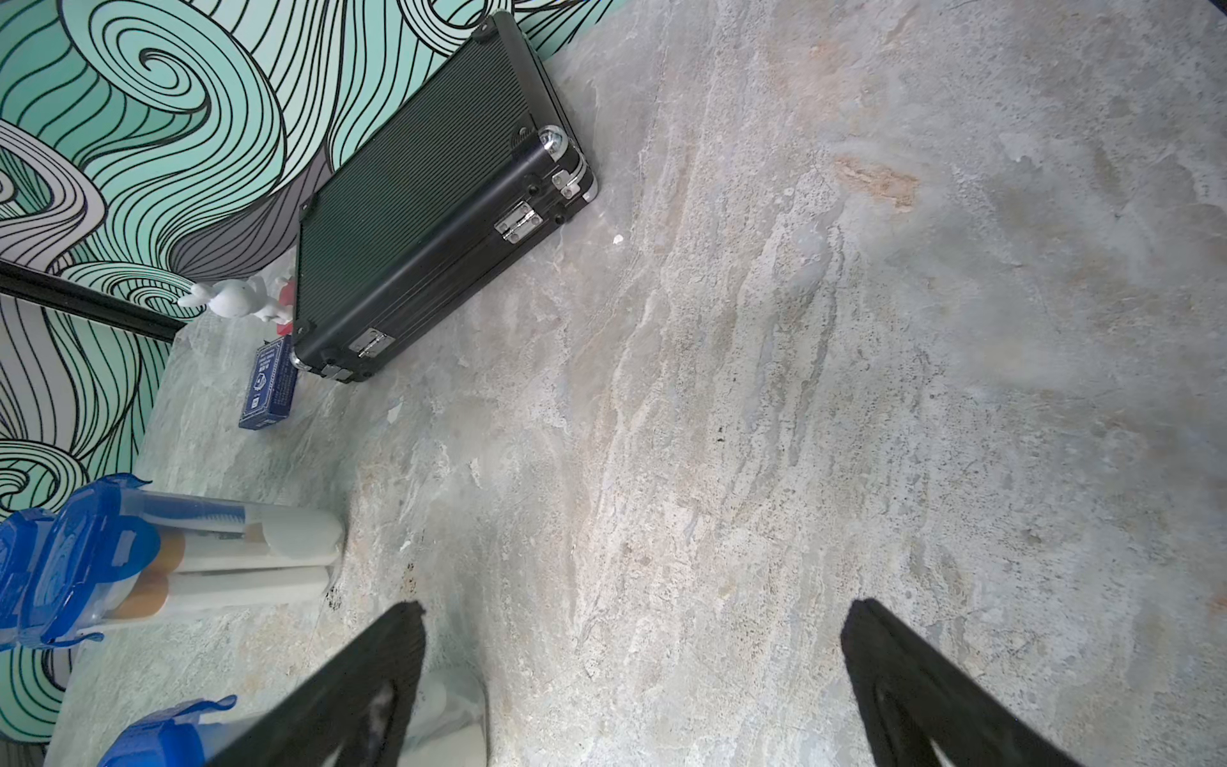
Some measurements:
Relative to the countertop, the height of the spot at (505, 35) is 6.6 cm.
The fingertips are 15.1 cm off the countertop.
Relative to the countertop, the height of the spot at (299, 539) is 2.7 cm.
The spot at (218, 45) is 16.0 cm above the countertop.
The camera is 24.7 cm above the countertop.
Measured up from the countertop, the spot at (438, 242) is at 5.5 cm.
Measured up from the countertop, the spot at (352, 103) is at 6.4 cm.
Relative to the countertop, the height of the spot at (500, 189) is 5.8 cm.
